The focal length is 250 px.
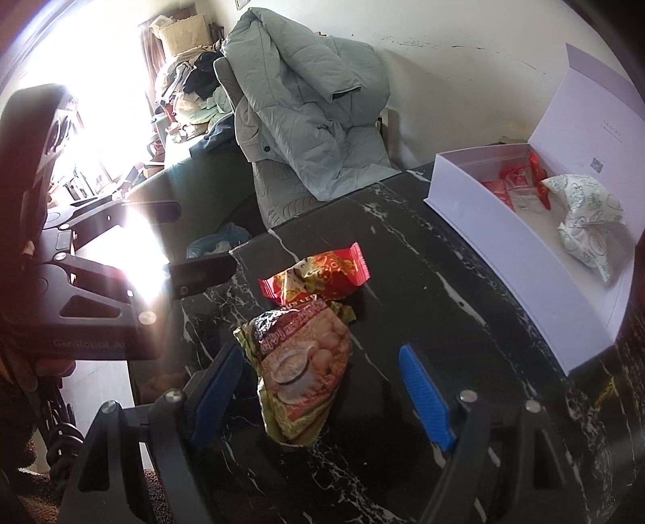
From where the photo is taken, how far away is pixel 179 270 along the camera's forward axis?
0.347 feet

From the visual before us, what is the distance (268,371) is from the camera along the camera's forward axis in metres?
0.109

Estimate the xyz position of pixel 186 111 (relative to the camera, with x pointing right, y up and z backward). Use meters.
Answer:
(-1.029, 1.298, -1.378)

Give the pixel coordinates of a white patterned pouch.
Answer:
(585, 224)

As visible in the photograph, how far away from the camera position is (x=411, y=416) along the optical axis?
130 millimetres

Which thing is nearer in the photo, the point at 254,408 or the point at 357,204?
the point at 254,408

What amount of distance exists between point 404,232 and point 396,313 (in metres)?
0.084

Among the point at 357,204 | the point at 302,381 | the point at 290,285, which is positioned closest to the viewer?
the point at 302,381

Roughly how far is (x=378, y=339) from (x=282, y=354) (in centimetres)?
7.7

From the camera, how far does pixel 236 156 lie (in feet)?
2.550

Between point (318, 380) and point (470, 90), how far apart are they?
71.8 cm

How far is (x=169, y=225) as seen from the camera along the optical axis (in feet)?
2.693

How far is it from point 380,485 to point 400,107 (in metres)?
0.909

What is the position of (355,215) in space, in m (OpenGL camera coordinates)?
(0.035, 0.062, -0.237)

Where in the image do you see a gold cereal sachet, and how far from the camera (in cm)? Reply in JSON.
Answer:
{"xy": [302, 375], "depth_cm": 10.6}

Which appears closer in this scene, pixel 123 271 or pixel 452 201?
pixel 123 271

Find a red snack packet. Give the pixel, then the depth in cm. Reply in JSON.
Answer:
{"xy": [323, 276], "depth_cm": 16.8}

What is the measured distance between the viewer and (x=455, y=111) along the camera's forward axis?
0.490 m

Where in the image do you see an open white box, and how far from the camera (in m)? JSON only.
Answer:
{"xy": [524, 258], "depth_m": 0.142}

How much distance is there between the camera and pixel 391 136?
2.520 ft

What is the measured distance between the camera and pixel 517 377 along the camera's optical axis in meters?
0.128
